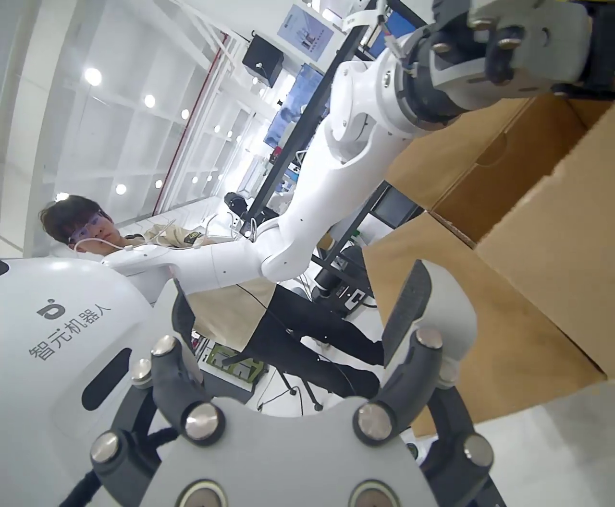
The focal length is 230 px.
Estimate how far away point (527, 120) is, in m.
0.285
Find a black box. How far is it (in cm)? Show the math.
Position in the image: (264, 60)
Edge pixels: (253, 76), (273, 46)
Size in pixels = sqrt((273 - 253)^2 + (76 - 46)^2) = 36 px
Real size: about 42.0 cm
Depth = focal length * real size / size in pixels = 230 * 42.0 / 36 = 268.3 cm
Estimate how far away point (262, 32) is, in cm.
253.2
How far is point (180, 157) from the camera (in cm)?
438.9
